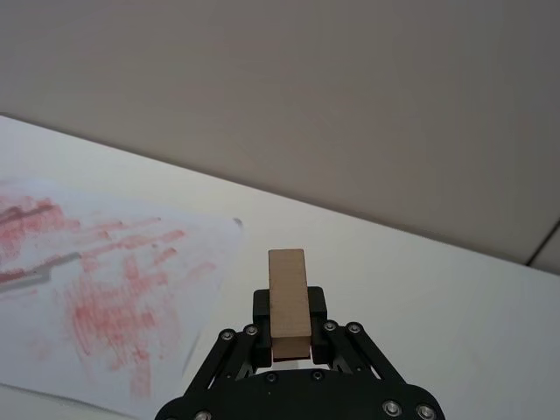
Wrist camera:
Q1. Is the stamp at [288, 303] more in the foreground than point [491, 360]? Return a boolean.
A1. true

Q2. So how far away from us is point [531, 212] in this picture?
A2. 13.4 inches

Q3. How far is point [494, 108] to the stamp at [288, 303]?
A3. 10.3 inches

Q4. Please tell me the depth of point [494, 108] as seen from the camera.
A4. 11.6 inches

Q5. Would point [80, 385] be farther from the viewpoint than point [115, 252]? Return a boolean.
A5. false

